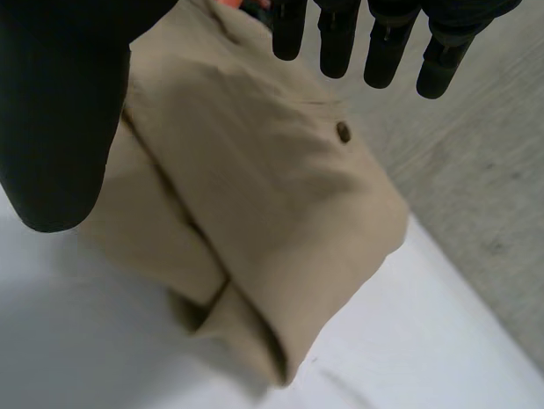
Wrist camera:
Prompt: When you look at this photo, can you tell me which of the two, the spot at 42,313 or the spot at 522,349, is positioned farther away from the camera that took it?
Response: the spot at 522,349

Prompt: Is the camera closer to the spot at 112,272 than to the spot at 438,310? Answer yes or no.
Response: yes

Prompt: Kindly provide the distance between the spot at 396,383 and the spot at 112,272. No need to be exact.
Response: 18 centimetres

